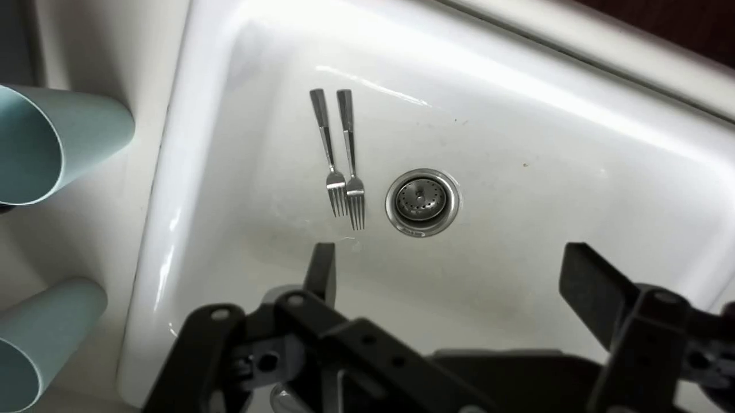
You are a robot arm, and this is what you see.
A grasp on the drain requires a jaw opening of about 4 inches.
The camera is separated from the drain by 26 inches.
